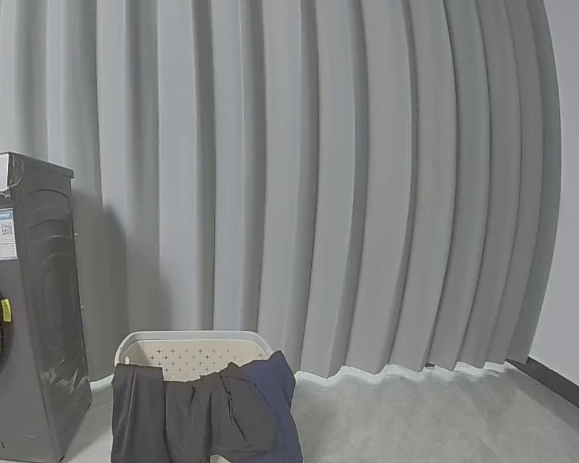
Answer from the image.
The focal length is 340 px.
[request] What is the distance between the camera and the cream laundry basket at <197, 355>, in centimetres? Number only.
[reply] 90.3
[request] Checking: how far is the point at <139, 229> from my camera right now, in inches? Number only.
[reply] 45.9
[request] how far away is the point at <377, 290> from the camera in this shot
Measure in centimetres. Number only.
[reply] 147.0
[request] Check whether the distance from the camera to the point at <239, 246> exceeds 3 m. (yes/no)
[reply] No
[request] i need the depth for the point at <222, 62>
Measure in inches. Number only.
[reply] 49.2
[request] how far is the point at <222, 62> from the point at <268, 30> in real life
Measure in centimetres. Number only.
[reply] 23.0
